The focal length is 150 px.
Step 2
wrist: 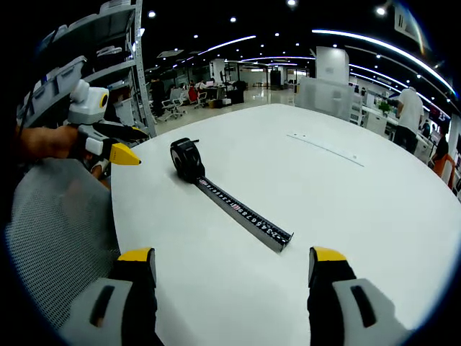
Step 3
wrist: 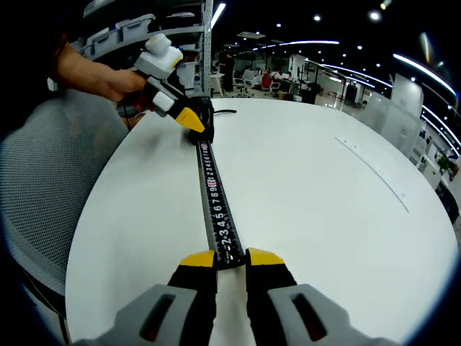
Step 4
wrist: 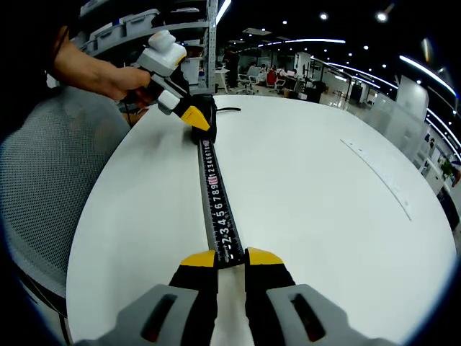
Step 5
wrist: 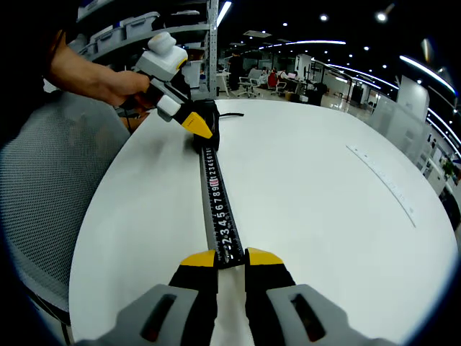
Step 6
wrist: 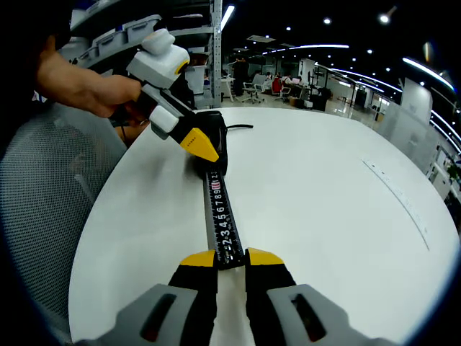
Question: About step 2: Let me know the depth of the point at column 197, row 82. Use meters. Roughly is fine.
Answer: 5.29 m.

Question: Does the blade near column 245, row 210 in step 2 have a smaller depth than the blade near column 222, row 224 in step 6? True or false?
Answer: False.

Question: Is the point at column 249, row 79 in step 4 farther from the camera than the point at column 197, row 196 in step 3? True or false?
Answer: True.

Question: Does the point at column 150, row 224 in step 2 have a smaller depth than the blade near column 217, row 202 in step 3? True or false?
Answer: False.

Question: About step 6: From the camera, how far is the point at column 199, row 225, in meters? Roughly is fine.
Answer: 0.16 m.

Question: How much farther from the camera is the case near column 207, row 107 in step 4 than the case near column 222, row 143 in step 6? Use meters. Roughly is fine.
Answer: 0.04 m.

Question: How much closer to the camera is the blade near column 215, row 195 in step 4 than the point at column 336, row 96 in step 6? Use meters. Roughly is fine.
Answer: 4.01 m.

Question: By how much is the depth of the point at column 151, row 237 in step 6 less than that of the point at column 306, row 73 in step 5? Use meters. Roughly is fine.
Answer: 3.98 m.

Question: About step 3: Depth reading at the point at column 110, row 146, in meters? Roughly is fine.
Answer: 0.28 m.

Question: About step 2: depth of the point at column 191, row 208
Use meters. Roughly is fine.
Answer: 0.26 m.

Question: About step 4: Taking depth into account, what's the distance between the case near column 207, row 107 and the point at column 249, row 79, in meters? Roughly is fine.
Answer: 4.59 m.

